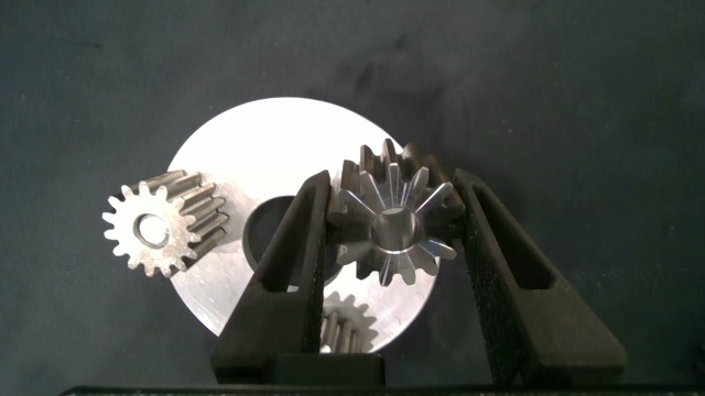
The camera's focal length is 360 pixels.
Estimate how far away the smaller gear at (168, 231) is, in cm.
14.4
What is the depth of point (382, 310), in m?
0.176
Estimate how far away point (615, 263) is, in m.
0.167
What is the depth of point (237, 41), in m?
0.157
